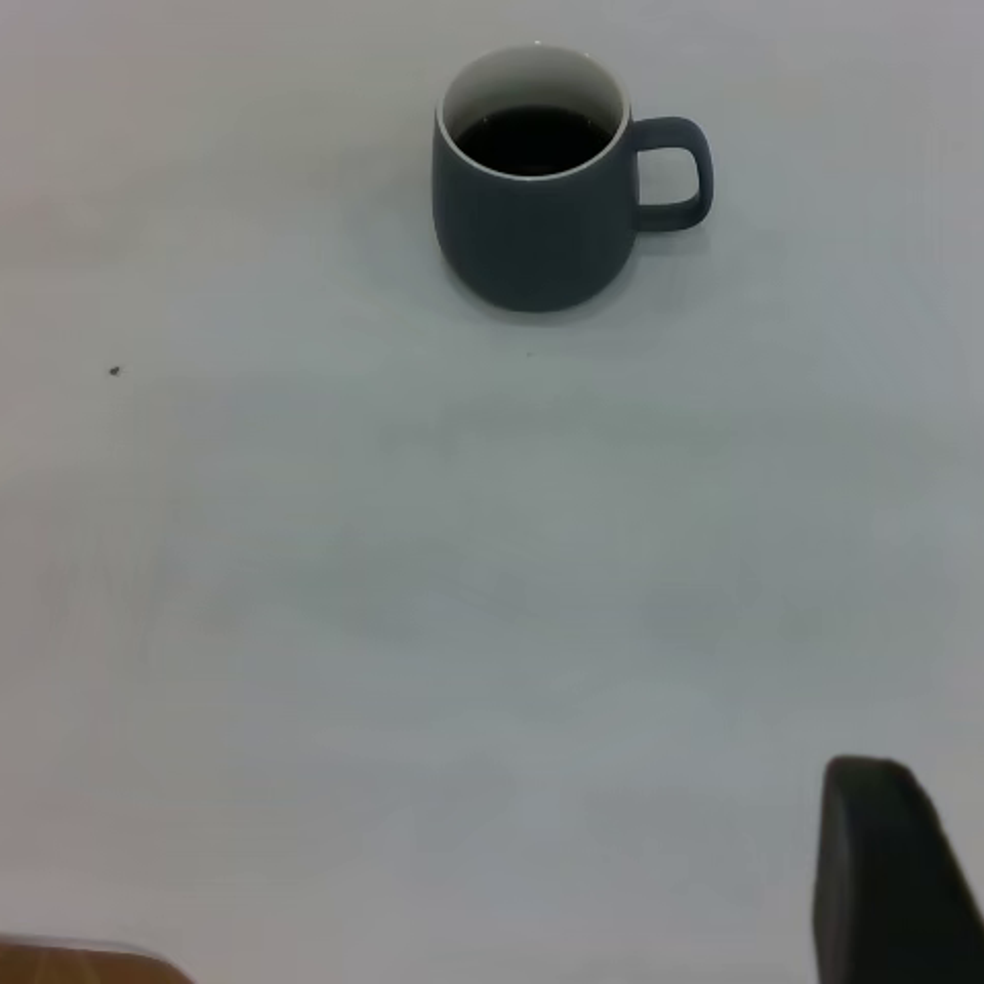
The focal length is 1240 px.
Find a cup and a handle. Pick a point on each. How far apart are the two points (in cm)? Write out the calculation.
Cup: at (540, 214), depth ≈ 52.1 cm
Handle: at (671, 132), depth ≈ 55.5 cm
Gap across the image ≈ 7.3 cm
Depth gap = 55.5 - 52.1 = 3.4 cm
Total distance = √(gap across the image² + depth gap²) = √(7.3² + 3.4²) = 8.1 cm
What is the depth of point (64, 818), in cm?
45.8
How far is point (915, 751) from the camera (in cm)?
47.9
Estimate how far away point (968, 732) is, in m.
0.48
